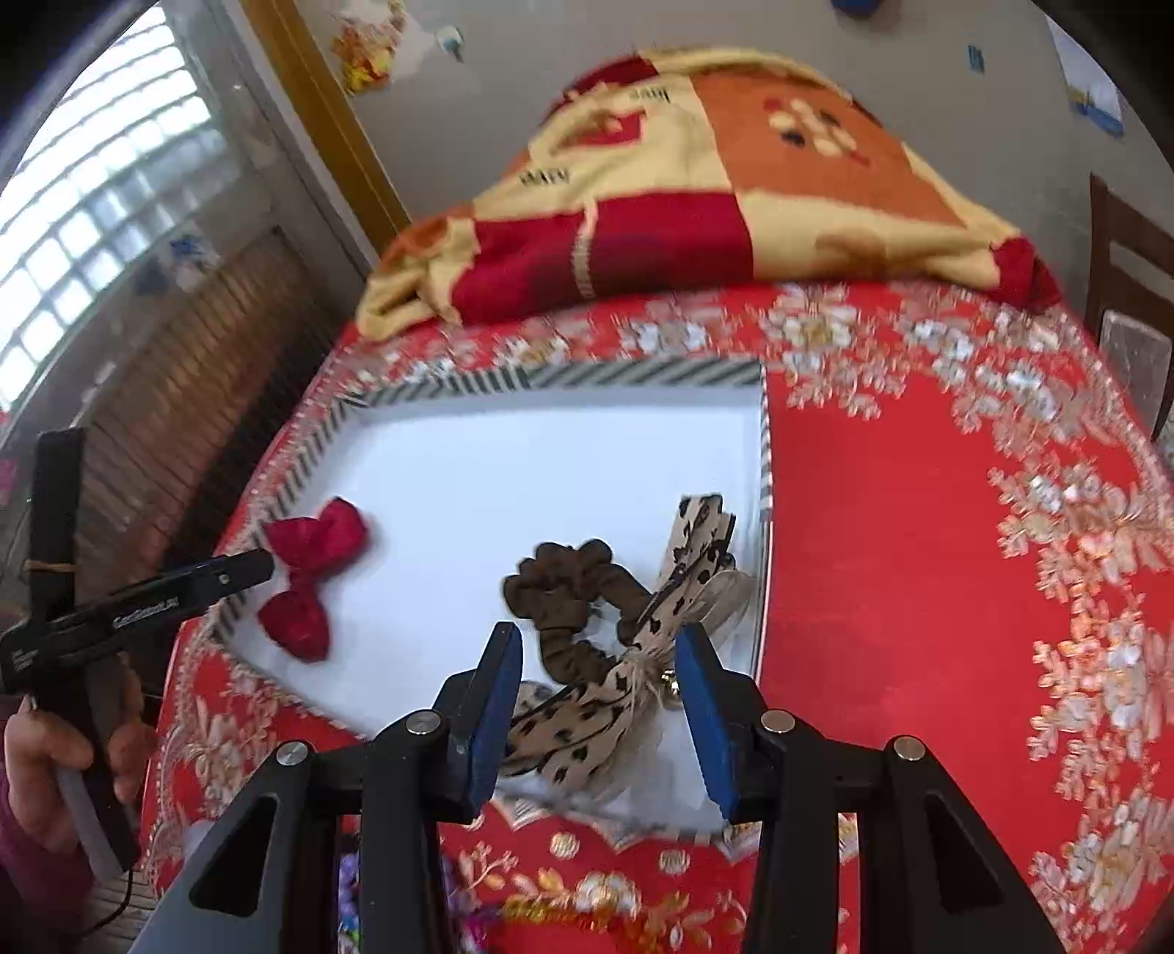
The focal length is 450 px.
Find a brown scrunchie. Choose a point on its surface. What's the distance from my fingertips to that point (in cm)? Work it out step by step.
Where the fingertips would meet: pixel (594, 645), depth ≈ 12.9 cm
Brown scrunchie: pixel (552, 588), depth ≈ 20.2 cm
Forward = object depth − fingertip depth = 20.2 − 12.9 = 7.3 cm
Right of the fingertips ≈ -1.8 cm
Down from the fingertips ≈ -0.6 cm
Total distance = √(forward² + right² + down²) = √(7.3² + (-1.8)² + (-0.6)²) = 7.5 cm
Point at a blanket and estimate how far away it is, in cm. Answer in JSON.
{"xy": [706, 166], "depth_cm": 32.1}
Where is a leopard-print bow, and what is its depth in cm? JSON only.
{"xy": [577, 733], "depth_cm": 14.8}
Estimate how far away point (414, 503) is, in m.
0.282
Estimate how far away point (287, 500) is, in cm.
29.2
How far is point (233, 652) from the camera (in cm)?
23.5
